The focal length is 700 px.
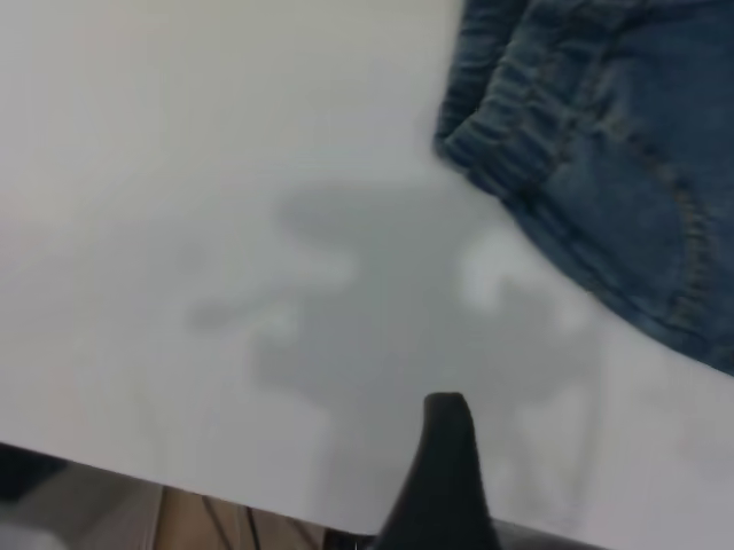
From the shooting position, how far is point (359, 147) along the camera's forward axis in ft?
1.01

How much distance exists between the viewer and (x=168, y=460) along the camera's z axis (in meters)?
0.30

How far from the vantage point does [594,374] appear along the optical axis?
12.08 inches

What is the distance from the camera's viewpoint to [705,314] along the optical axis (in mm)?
301

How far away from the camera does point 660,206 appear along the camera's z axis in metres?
0.29

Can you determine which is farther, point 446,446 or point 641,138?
point 641,138

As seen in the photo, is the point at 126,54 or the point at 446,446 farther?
the point at 126,54

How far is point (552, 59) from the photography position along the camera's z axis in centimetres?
28.5

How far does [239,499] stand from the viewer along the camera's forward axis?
11.79 inches

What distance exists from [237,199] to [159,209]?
0.03 m

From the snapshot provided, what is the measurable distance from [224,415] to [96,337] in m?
0.06

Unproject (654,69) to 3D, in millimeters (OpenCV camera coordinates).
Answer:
(112, -86, 285)

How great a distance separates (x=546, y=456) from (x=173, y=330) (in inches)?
6.66

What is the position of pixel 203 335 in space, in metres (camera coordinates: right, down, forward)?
(-0.074, 0.022, 0.303)

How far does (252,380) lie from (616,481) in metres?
0.16

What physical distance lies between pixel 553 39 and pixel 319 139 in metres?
0.10

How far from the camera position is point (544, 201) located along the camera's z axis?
29.7 centimetres

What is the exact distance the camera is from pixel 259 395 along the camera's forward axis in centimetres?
30.2

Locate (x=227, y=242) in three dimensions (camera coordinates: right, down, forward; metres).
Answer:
(-0.064, -0.018, 0.306)

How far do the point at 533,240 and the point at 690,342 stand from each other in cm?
8.0

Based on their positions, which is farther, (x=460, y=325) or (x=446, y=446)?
(x=460, y=325)
